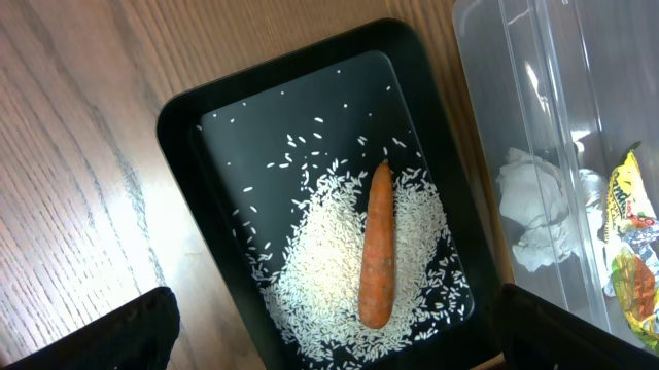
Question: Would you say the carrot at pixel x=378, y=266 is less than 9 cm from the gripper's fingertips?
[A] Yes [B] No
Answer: B

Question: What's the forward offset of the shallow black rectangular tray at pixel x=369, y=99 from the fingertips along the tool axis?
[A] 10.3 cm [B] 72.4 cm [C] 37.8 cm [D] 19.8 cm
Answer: D

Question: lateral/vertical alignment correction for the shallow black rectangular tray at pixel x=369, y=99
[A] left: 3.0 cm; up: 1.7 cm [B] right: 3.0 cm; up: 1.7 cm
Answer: B

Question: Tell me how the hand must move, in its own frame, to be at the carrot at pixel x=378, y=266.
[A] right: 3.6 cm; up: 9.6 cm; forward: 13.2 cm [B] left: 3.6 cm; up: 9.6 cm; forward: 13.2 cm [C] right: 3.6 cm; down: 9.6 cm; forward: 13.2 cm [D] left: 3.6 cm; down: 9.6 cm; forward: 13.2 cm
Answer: C

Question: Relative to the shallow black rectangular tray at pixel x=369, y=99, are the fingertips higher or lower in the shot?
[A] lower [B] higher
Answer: A

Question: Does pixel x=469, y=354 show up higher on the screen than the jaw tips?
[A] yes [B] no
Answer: B

